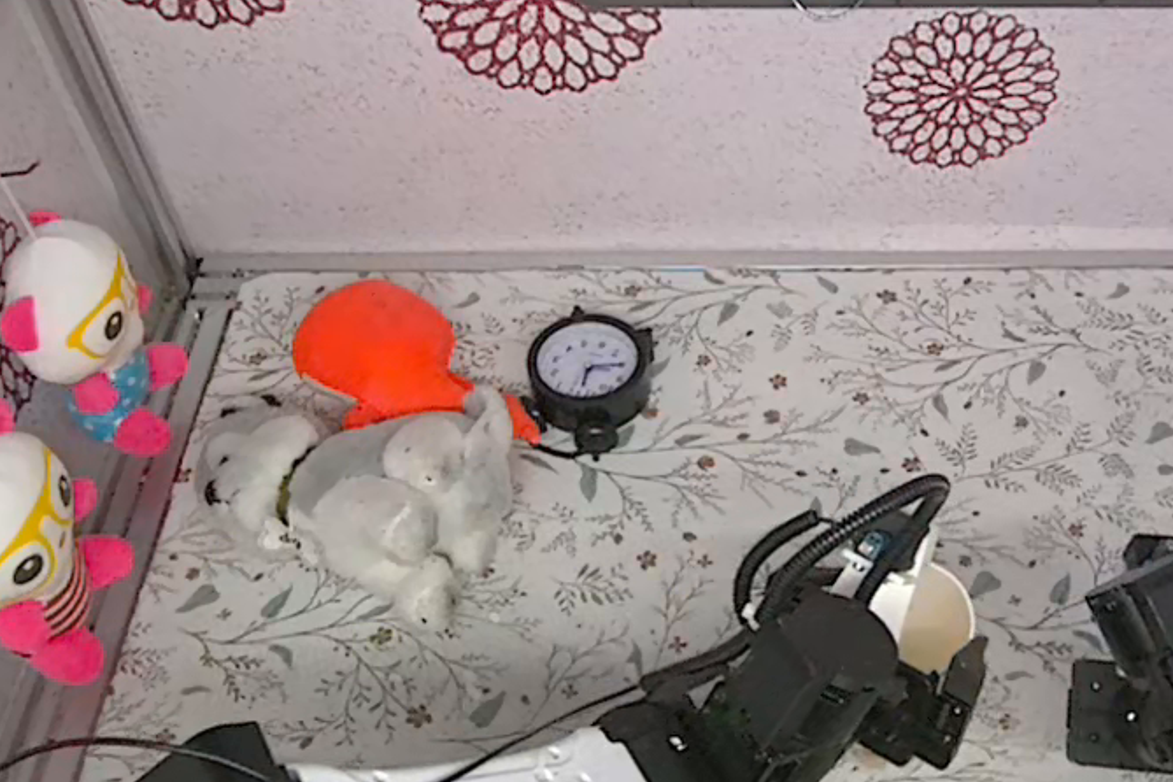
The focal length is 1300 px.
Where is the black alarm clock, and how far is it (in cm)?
(591, 372), 111.8 cm
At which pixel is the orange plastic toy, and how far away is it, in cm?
(386, 346), 108.1 cm
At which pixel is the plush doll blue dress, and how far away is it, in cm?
(74, 309), 95.8 cm
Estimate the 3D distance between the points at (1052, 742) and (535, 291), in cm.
61.1
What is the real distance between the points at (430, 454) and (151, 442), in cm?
27.5
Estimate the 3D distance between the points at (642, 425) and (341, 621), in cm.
29.3
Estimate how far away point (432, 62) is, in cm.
111.6
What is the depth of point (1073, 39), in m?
1.11
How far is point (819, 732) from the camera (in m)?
0.64
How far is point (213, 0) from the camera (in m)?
1.06
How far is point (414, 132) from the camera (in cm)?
115.9
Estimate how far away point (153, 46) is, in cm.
109.8
